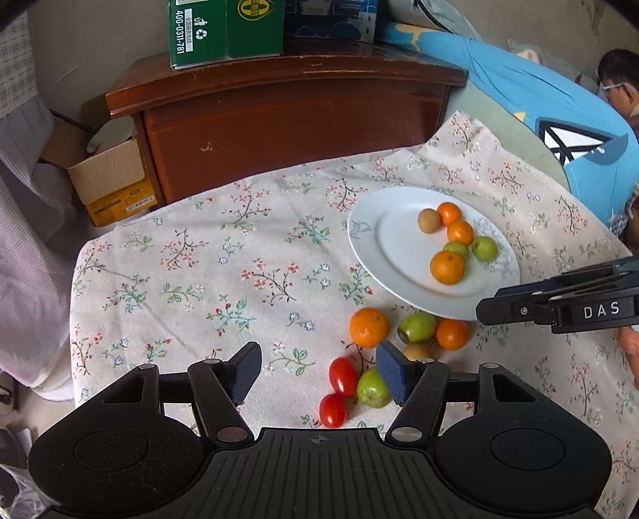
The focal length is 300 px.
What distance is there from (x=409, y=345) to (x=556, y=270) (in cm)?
26.9

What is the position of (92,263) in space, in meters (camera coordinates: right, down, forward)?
(-0.258, -0.014, 0.264)

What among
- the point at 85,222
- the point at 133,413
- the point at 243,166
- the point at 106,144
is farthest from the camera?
the point at 106,144

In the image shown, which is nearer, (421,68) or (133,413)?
(133,413)

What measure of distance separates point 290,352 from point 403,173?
1.041 ft

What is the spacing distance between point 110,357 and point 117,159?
309mm

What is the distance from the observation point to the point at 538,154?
1.004ft

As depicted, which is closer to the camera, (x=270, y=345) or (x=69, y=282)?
(x=270, y=345)

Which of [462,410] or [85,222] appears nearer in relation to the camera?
[462,410]

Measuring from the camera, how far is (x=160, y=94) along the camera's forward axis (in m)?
0.218

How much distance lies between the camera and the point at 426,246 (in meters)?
0.311

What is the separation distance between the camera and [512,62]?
0.901ft

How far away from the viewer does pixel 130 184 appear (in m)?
0.387

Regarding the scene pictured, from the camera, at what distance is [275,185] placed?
35.5 cm

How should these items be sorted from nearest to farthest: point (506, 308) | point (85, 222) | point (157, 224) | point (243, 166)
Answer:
point (506, 308) < point (157, 224) < point (243, 166) < point (85, 222)

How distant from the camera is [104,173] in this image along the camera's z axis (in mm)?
347

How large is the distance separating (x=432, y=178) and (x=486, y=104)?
157 mm

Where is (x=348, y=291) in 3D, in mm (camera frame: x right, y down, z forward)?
(25, 14, 273)

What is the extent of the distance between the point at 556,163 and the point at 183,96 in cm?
45.5

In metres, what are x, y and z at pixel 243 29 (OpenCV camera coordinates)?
(-0.074, -0.238, 0.207)

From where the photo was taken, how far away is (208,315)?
0.250m

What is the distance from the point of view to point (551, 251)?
1.087 feet

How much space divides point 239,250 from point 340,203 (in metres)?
0.136
